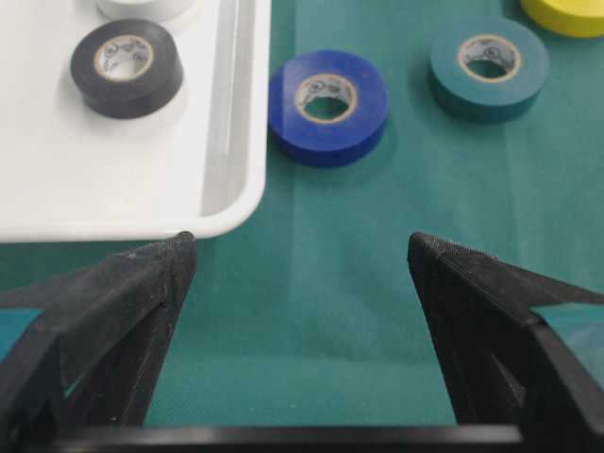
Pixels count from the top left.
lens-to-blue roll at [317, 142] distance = 0.34 meters.
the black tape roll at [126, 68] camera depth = 0.39 meters.
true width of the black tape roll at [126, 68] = 0.06 meters.
